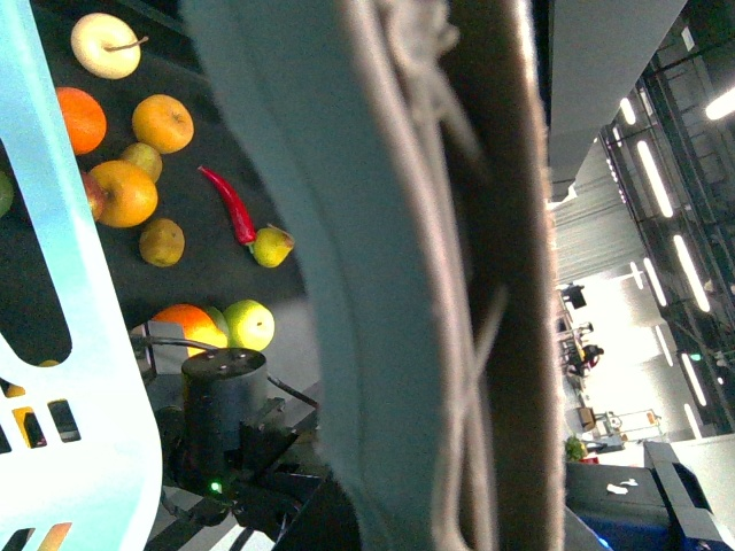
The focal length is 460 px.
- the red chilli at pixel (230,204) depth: 74.8 cm.
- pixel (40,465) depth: 21.7 cm.
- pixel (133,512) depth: 20.2 cm.
